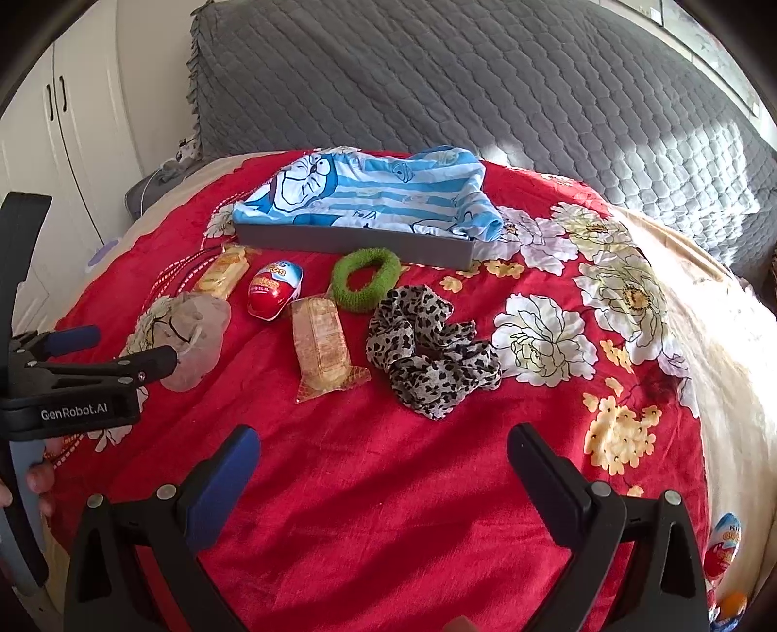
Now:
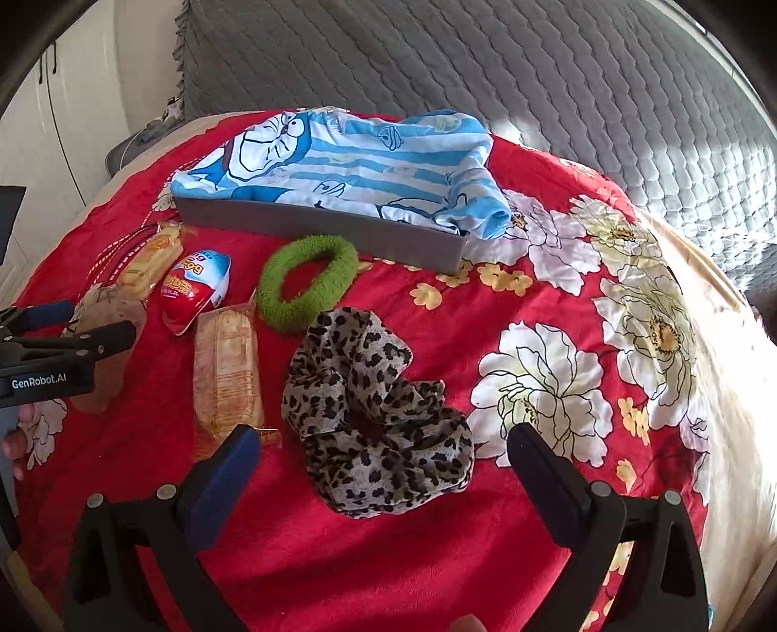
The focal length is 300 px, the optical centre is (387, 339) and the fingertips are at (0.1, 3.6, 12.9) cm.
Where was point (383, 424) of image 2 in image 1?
[441, 348]
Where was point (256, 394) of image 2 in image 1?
[346, 349]
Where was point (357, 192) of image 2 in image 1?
[387, 217]
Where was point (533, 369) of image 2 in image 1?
[532, 324]
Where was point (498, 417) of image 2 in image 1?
[512, 353]
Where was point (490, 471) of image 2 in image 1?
[512, 384]
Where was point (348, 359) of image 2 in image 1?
[412, 315]
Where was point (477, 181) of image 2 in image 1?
[477, 202]
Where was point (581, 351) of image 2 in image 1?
[566, 311]
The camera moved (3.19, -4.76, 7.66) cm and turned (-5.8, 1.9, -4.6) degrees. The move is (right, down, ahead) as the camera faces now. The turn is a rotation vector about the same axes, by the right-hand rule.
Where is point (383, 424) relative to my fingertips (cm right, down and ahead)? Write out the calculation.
Same point in image 1: (441, 348)
Lens distortion: small
Without the rotation = (441, 348) rotated by (5.8, -1.9, 4.6) degrees = (431, 322)
Shift in y = 322 - 424 = -102 px
Pixels from centre = 322 - 339 = -17 px
Depth = (focal length · move down - pixels from centre · move ahead) / shift = (300 · (-4.76) - (-17) · 7.66) / (-102) = (-1428 - (-130.22)) / (-102) = -1297.78 / (-102) = 12.7 cm
Right of the camera = (x - centre x) · depth / focal length = (383 - 387) · 12.7 / 300 = -0.2 cm
Down from the camera = (y - centre y) · depth / focal length = (424 - 339) · 12.7 / 300 = 3.6 cm
Offset = (right, down, depth) - fingertips = (-0.2, 3.6, 12.7) - (0.1, 3.6, 12.9) = (-0.3, 0.0, -0.2) cm
If I closed now, would that point be between the fingertips? yes
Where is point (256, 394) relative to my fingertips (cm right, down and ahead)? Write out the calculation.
Same point in image 1: (346, 349)
Lens distortion: too large to triangulate
Depth by eye ≈ 14.7 cm
Right of the camera ≈ -6.9 cm
Down from the camera ≈ 2.9 cm
Offset = (right, down, depth) - fingertips = (-6.9, 2.9, 14.7) - (0.1, 3.6, 12.9) = (-7.0, -0.7, 1.8) cm
If I closed now, would that point be between the fingertips? no
